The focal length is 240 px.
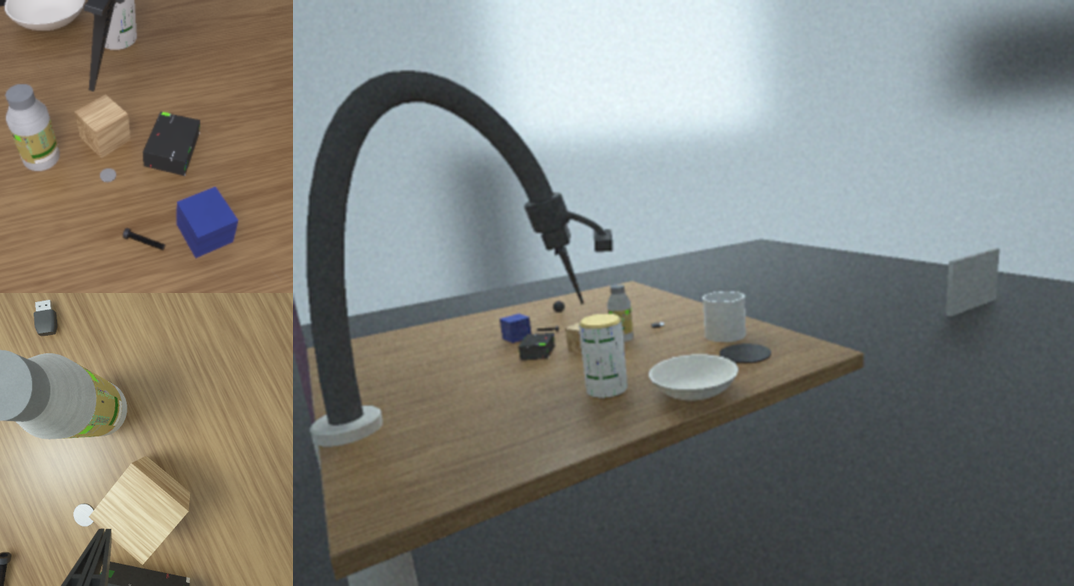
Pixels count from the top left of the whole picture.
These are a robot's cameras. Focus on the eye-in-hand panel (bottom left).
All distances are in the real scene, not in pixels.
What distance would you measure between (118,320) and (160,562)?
0.694 feet

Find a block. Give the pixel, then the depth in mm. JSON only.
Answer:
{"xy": [142, 508], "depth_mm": 162}

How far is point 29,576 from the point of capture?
0.236 meters

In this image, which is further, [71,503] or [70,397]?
[71,503]

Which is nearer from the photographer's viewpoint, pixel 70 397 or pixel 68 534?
pixel 70 397

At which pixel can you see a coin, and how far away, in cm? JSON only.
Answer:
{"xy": [83, 514], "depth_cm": 22.1}

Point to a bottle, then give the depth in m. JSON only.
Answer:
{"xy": [46, 395], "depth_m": 0.115}

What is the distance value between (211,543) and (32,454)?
0.582 feet

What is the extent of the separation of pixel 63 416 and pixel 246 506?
0.510 ft

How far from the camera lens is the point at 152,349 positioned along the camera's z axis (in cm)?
20.5

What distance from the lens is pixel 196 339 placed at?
7.78 inches

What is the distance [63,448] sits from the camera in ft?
0.736

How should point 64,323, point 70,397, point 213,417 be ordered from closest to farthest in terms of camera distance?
point 70,397 → point 213,417 → point 64,323

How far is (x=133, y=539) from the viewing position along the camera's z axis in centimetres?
16.4

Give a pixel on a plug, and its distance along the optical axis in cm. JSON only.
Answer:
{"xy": [45, 318], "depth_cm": 21.4}

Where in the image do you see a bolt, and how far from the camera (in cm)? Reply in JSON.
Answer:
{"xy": [2, 567], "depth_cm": 23.1}

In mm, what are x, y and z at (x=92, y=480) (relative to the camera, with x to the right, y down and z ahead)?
(-48, 36, 220)

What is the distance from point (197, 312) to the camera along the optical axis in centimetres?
19.7

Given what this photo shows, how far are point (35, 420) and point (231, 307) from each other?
170mm

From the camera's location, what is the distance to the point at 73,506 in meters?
0.224

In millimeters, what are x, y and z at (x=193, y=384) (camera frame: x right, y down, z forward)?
(39, -45, 199)

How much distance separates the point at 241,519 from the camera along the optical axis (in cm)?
19.5
